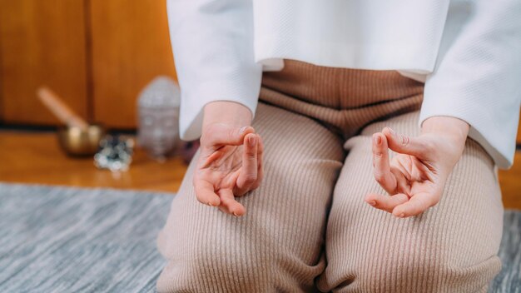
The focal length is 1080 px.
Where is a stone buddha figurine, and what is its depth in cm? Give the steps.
Pixel: (159, 117)
Endpoints: (156, 159), (161, 76)
Size in pixels = √((161 - 156)² + (159 - 76)²) = 83 px
Physical size ≈ 19.9 cm
Depth = focal length × physical size / size in pixels = 1080 × 19.9 / 83 = 258.9 cm
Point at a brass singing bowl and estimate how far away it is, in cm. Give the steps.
Pixel: (81, 139)
Endpoints: (58, 141), (104, 135)
Size in pixels = √((104 - 58)² + (141 - 135)²) = 46 px
Physical size ≈ 11.1 cm
Depth = focal length × physical size / size in pixels = 1080 × 11.1 / 46 = 260.6 cm
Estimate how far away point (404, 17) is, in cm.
151.6
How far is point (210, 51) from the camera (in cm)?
156.3
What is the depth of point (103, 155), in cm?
251.1
